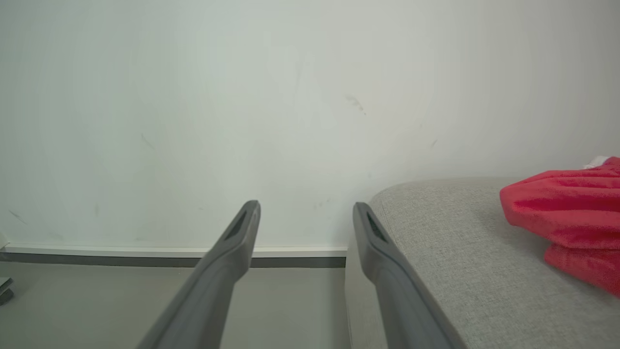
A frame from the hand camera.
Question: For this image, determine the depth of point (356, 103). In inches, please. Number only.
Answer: 17.4

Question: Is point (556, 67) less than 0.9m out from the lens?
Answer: yes

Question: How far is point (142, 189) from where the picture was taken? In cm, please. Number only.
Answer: 55.0

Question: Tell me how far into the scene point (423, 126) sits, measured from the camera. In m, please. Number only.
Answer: 0.459

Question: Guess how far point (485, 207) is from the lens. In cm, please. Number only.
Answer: 27.5

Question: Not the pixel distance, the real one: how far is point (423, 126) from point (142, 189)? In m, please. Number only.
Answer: 0.636

